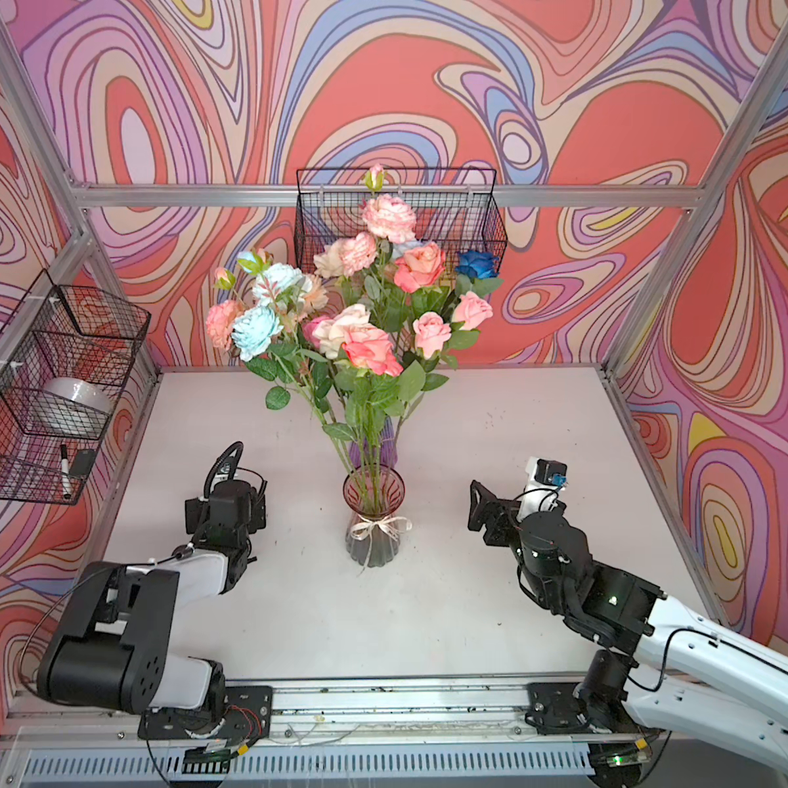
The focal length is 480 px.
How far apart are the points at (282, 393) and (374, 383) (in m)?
0.13
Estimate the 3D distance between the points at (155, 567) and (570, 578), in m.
0.47
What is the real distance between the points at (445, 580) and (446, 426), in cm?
36.0
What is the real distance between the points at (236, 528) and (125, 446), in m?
0.56
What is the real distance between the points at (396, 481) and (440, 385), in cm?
17.7
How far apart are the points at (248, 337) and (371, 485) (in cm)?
33.0
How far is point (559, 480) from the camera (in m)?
0.62
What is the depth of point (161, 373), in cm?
124.7
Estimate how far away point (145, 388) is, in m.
1.25
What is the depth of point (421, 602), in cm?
86.1
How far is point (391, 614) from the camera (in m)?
0.84
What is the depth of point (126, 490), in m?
1.01
